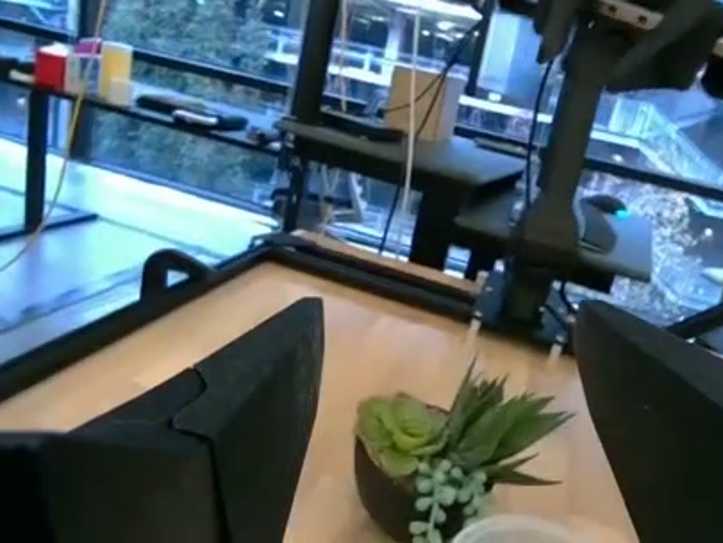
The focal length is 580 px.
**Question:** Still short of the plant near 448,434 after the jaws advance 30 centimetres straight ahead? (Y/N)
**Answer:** N

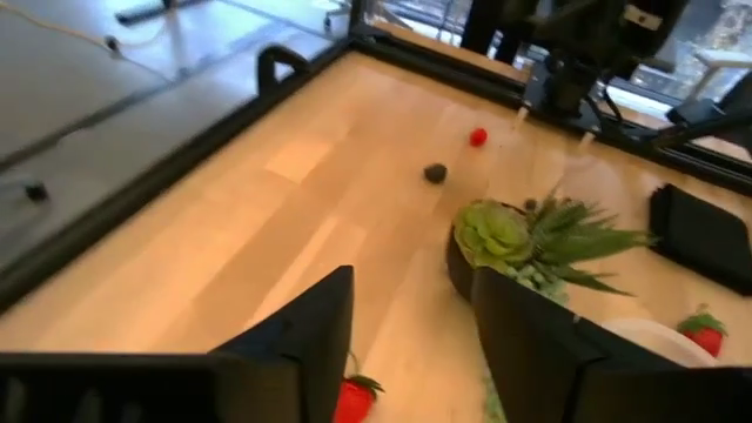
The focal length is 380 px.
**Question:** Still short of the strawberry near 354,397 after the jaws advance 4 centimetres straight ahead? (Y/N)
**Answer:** Y

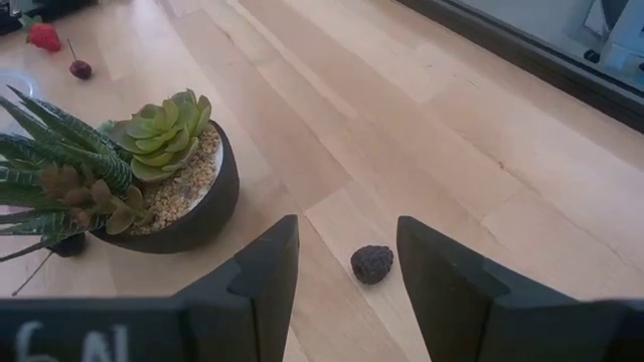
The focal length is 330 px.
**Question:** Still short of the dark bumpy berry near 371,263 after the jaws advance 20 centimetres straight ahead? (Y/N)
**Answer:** N

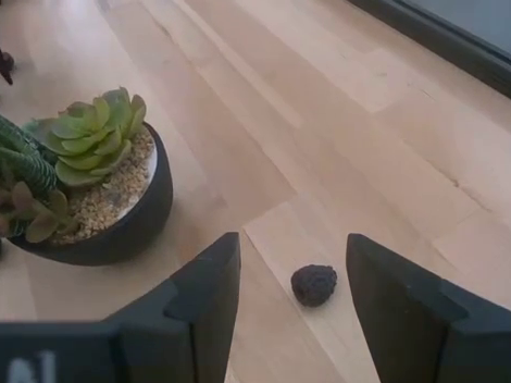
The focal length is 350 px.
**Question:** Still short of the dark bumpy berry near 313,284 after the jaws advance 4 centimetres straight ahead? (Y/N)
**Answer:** Y

